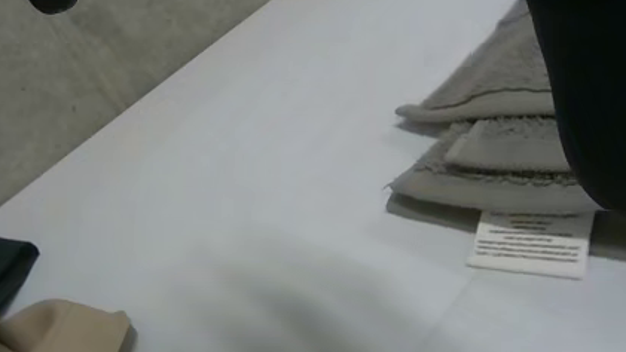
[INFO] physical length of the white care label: 4.4 cm.
